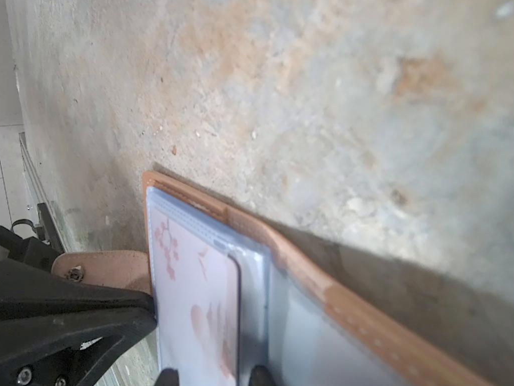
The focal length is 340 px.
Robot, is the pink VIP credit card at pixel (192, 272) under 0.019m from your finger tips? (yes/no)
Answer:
No
